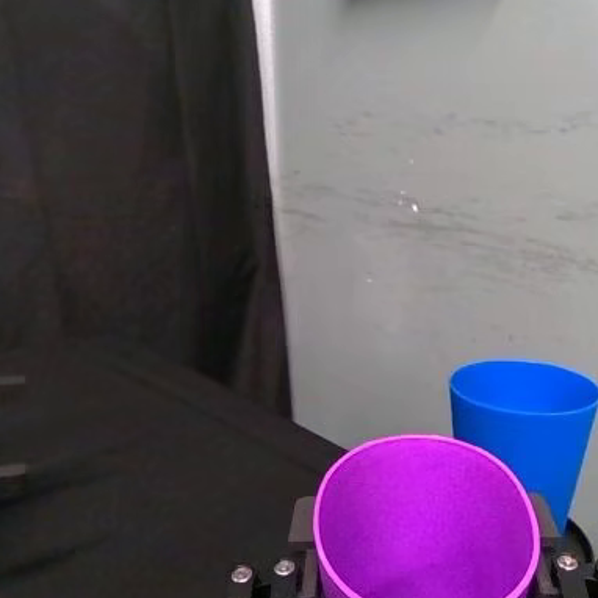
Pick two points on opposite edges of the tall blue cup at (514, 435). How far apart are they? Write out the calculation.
Physical size ~ 5.6 cm
Edges: (452, 419), (586, 455)
Size in the image = sqrt((586 - 452)**2 + (455 - 419)**2) = 139 px
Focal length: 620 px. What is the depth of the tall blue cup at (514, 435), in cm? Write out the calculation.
Depth = focal length * physical size / size in the image = 620 * 5.6 / 139 = 25.0 cm
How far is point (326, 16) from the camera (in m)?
0.854
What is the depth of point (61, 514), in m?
0.461
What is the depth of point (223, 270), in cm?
97.9
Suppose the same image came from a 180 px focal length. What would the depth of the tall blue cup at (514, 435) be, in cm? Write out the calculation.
Depth = focal length * physical size / size in the image = 180 * 5.6 / 139 = 7.3 cm
